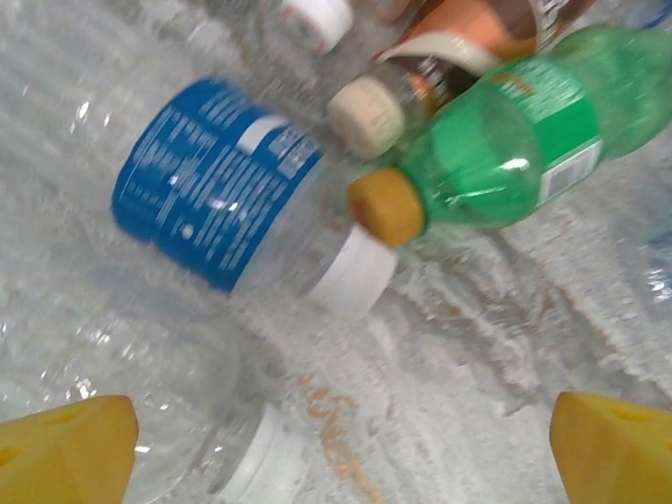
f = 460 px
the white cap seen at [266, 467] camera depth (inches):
5.3
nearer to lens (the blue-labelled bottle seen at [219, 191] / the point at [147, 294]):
blue-labelled bottle seen at [219, 191]
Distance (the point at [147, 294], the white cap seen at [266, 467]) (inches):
3.3
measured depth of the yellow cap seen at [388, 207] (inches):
6.5
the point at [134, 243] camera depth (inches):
7.2
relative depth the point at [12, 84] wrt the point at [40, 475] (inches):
4.7
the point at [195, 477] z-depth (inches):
6.7
